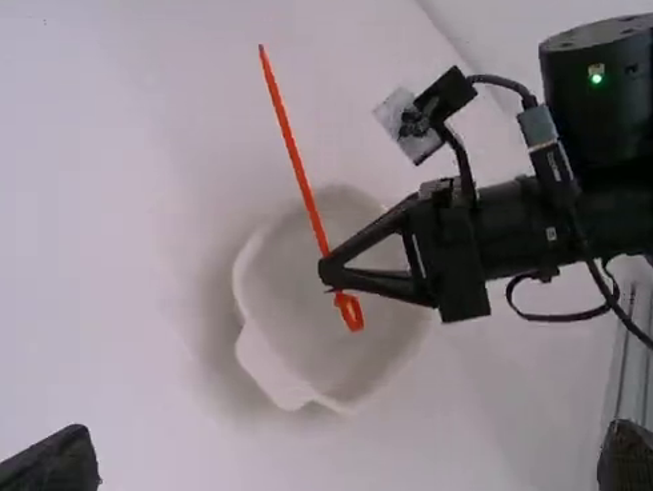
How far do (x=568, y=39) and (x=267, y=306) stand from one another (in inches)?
10.23

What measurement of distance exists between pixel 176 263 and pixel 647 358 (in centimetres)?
65.8

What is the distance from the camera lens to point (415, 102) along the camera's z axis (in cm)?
28.8

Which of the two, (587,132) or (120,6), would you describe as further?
(120,6)

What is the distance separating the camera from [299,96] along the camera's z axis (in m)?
0.548

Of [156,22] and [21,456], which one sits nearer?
[21,456]

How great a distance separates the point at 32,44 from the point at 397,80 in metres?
0.445

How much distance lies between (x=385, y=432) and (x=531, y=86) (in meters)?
0.676

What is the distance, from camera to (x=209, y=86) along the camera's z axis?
47.5 cm

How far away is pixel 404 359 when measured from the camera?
0.396m

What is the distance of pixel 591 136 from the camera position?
25.8 centimetres

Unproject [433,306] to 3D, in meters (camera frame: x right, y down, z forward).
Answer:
(0.065, 0.037, 0.312)

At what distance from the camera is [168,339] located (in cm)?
33.6

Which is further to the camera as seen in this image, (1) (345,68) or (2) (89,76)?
(1) (345,68)

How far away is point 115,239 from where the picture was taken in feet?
1.143

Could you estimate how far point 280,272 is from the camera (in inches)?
16.30

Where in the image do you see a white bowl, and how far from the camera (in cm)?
[268, 360], 32.4 cm

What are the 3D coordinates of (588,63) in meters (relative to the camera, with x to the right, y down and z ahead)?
(0.125, -0.087, 0.244)
